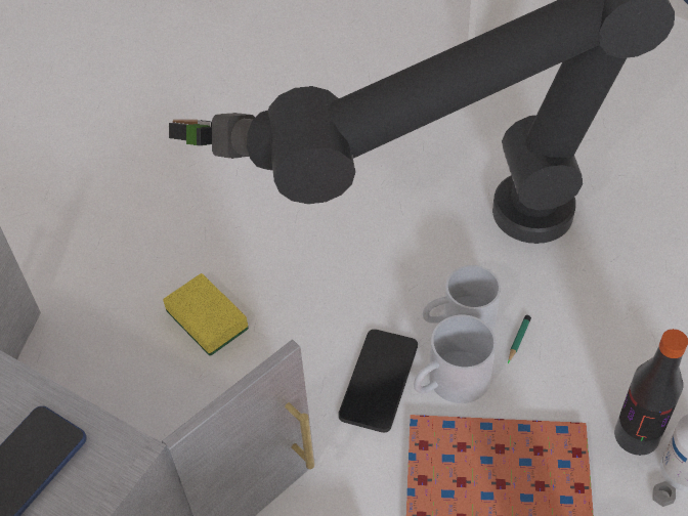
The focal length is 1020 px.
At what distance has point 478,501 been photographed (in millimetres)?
1294

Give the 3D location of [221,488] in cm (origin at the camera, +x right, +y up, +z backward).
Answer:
(-14.2, -26.9, -119.1)

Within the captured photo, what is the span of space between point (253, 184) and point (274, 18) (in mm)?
418

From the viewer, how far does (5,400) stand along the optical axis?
1094 millimetres

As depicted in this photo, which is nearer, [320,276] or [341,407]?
[341,407]

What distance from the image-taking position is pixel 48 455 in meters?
1.043

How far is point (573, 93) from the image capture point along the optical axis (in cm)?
136.7

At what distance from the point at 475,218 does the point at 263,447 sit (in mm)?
572

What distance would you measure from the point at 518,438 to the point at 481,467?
0.066 meters

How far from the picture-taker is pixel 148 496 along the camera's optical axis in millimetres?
1067

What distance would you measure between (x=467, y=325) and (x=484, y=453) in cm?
17.4

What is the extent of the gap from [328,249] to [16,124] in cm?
61.2

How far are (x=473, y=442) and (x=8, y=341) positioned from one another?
0.657m

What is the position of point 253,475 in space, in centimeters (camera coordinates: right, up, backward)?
(-10.9, -26.2, -123.2)

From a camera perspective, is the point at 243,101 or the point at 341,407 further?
the point at 243,101

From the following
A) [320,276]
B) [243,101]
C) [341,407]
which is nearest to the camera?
[341,407]

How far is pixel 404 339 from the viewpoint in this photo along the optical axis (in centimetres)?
145.6

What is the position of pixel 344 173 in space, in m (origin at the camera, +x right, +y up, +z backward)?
(0.001, 0.100, -1.203)

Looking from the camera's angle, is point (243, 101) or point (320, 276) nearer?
point (320, 276)

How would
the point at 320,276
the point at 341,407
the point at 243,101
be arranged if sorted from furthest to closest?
the point at 243,101 → the point at 320,276 → the point at 341,407

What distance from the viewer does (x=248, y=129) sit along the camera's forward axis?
1.266 metres

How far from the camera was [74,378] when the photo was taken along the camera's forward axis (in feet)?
4.744

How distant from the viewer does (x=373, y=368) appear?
56.25 inches
